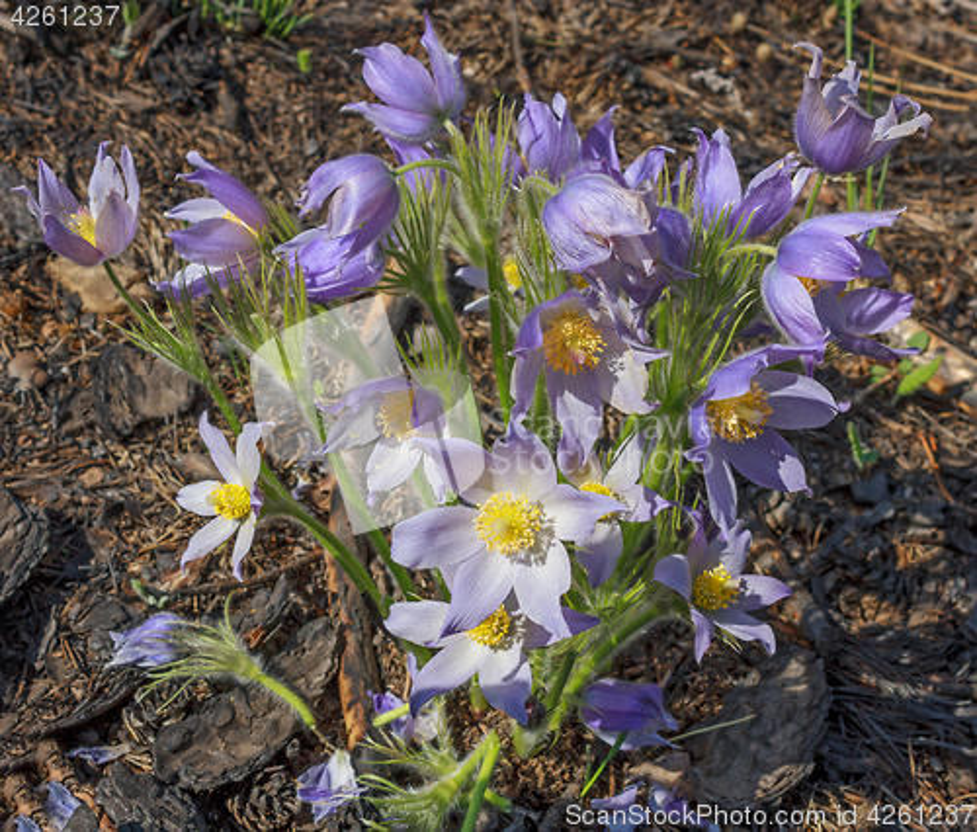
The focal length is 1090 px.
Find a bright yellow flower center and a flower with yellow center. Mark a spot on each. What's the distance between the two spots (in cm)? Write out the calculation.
Bright yellow flower center: pixel (509, 524), depth ~ 30.1 cm
Flower with yellow center: pixel (225, 495), depth ~ 33.3 cm
Gap in the image plane ~ 8.6 cm
Depth gap = 33.3 - 30.1 = 3.2 cm
Total distance = sqrt(gap in the image plane**2 + depth gap**2) = sqrt(8.6**2 + 3.2**2) = 9.2 cm
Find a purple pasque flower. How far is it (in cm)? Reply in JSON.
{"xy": [501, 530], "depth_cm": 30.1}
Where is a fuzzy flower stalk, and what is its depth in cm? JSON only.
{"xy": [200, 657], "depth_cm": 36.7}
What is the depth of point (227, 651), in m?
0.367
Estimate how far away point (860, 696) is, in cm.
41.4
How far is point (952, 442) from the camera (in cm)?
48.7
